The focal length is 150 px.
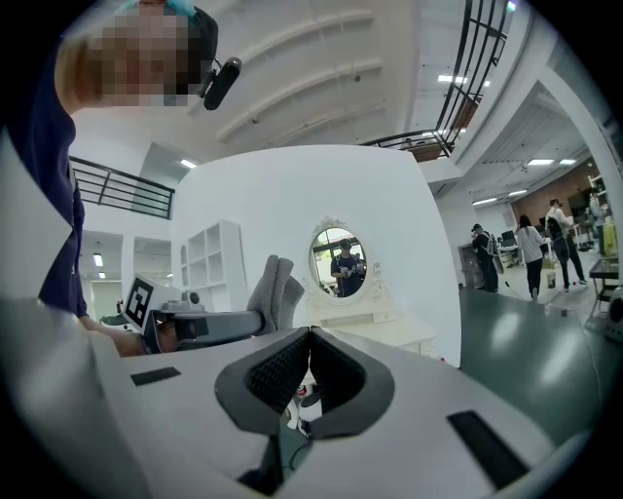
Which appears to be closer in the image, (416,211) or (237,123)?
(416,211)

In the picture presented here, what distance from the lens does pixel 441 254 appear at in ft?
2.838

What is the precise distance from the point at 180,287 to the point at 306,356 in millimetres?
2147

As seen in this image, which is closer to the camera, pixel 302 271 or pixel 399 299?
pixel 399 299

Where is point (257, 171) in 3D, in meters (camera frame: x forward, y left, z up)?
(1.457, 0.604, 0.864)

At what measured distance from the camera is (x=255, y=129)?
3164 millimetres

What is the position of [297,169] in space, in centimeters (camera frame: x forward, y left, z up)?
(129.4, 13.8, 76.4)

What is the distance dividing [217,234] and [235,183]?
67.9 cm

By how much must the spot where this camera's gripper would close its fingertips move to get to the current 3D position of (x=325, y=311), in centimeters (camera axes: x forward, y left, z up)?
(96.4, -11.4, -43.1)

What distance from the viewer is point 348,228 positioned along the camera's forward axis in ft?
3.604

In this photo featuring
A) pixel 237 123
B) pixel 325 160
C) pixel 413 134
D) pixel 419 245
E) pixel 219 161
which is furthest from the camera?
pixel 237 123

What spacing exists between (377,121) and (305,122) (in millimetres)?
2064

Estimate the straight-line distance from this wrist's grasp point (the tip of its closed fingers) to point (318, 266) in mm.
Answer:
1054

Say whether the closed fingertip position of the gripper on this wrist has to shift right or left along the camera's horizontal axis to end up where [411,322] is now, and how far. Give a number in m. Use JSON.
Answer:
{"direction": "right", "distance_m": 0.623}

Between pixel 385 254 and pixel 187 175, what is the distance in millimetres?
3402

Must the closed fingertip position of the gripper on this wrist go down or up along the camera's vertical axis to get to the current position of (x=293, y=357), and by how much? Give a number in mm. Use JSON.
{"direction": "down", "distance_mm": 20}

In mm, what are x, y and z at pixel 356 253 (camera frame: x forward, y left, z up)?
(1072, -340, -39)

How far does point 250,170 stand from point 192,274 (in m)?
1.369

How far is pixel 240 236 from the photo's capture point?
56.77 inches

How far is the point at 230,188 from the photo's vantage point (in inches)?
61.79

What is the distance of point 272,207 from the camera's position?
1340 millimetres

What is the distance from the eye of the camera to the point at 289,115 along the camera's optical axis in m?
3.051

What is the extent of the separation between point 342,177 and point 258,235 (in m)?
0.933

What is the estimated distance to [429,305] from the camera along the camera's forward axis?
2.792ft

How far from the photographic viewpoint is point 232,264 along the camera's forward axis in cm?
128.6

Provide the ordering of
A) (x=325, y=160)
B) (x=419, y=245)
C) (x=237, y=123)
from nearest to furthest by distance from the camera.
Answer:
(x=419, y=245) < (x=325, y=160) < (x=237, y=123)

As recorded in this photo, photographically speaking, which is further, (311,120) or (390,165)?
(311,120)
